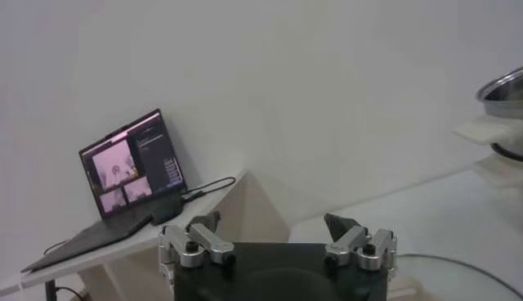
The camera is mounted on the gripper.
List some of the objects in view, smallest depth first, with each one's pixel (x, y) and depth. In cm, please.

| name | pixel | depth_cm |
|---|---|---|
| metal pot lid | [502, 97] | 38.8 |
| black cable | [194, 193] | 66.5 |
| black laptop | [135, 167] | 86.0 |

